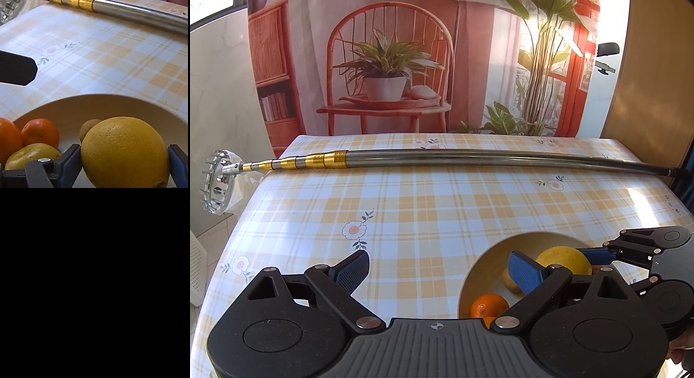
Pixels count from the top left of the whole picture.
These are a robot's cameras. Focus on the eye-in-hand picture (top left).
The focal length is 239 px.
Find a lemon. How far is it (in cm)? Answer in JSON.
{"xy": [125, 158], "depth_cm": 11.4}
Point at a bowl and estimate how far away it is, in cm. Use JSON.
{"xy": [136, 105], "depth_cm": 21.1}
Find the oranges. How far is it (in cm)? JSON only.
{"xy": [1, 137], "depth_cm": 16.1}
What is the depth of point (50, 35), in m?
0.38
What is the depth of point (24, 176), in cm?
8.4
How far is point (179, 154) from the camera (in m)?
0.11
